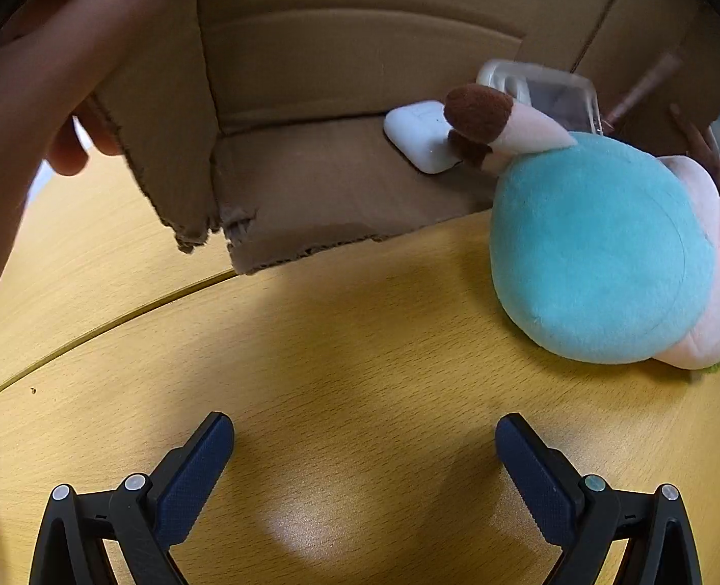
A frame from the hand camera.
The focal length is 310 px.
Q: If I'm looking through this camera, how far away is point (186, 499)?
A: 0.063 m.
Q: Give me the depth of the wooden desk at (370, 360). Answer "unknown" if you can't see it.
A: I'd say 0.127 m.
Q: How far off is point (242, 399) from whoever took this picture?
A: About 0.116 m from the camera.
